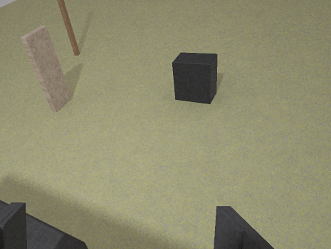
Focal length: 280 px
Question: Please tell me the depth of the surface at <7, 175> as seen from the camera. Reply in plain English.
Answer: Roughly 1.26 meters from the viewpoint.

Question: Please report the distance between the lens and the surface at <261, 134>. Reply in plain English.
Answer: Looks like 1.34 meters.

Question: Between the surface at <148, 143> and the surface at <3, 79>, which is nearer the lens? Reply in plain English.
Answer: It's the surface at <148, 143>.

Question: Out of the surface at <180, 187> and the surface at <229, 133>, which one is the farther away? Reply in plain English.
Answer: Probably the surface at <229, 133>.

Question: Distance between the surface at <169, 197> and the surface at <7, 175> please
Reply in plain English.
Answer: It comes to 0.82 meters.

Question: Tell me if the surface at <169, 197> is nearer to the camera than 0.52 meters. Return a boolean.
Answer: False

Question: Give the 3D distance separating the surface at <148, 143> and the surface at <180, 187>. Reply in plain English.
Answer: Looks like 0.31 meters.

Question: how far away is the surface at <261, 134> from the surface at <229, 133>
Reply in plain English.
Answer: It's about 0.13 meters.

